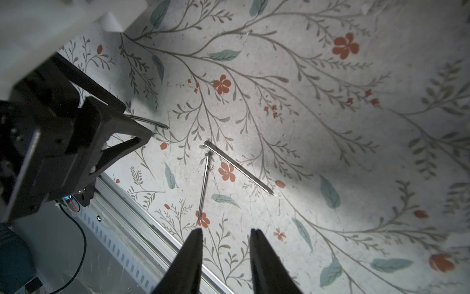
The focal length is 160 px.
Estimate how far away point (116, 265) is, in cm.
27.0
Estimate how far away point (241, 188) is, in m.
0.154
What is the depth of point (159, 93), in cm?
17.2
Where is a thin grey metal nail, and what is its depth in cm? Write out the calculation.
Pixel: (208, 144)
Opposite edges: (205, 142), (273, 193)
Span in the image = √((273 - 205)² + (193 - 142)²) = 85 px
Physical span ≈ 7.5 cm
Distance from the camera = focal length × physical span / span in the image = 160 × 7.5 / 85 = 14.1 cm
